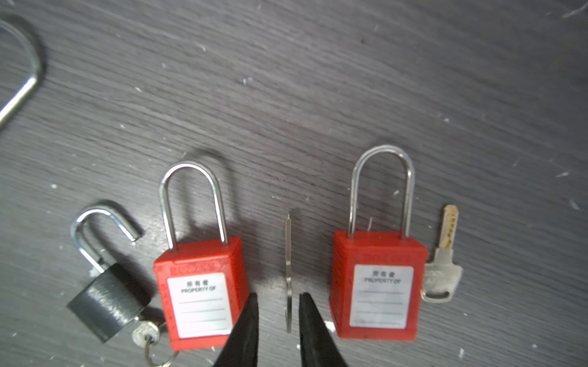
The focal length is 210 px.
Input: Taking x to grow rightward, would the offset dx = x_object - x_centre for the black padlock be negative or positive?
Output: Negative.
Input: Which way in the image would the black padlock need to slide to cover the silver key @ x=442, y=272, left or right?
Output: Right.
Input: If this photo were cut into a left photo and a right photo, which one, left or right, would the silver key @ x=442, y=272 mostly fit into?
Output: Right.
